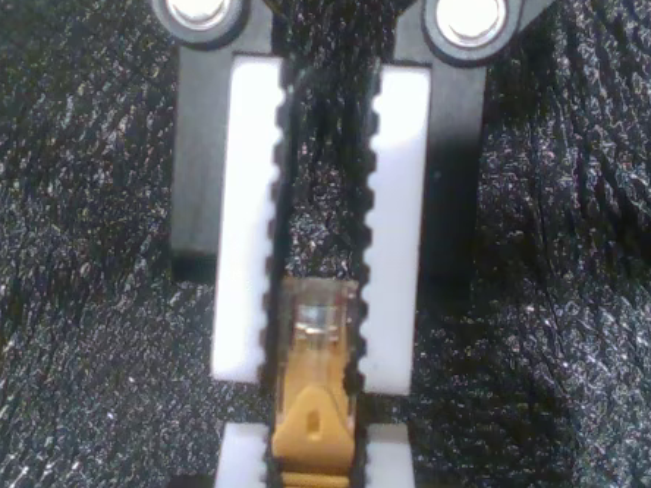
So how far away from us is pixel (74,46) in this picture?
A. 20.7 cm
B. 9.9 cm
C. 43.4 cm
C
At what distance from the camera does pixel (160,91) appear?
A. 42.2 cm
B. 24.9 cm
A
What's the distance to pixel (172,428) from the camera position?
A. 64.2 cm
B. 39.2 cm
B
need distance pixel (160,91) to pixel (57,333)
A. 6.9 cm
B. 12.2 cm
B
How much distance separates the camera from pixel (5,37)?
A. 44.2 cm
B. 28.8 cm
A
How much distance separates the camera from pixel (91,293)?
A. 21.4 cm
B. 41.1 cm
B
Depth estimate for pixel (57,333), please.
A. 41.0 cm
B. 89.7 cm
A
